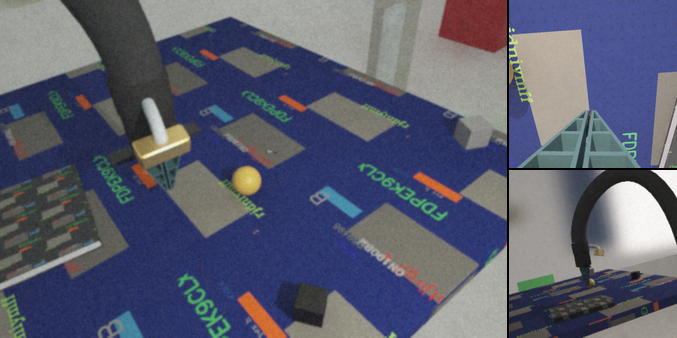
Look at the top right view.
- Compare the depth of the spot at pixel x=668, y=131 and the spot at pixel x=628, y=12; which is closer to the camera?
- The spot at pixel x=628, y=12.
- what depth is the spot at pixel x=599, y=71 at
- 0.146 m.
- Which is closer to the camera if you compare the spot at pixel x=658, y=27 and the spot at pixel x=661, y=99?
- The spot at pixel x=658, y=27.
